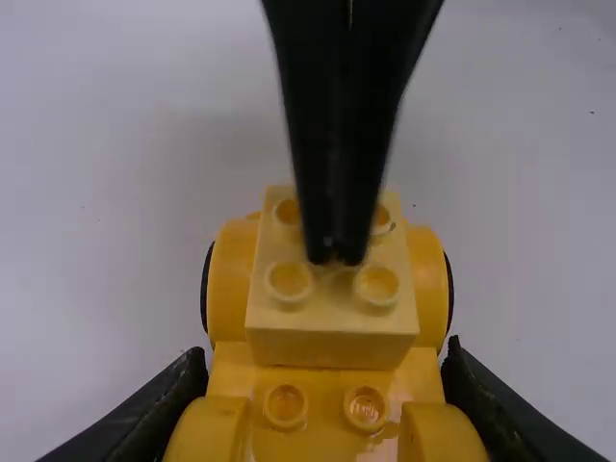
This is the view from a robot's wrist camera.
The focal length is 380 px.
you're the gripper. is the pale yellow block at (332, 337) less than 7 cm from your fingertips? Yes
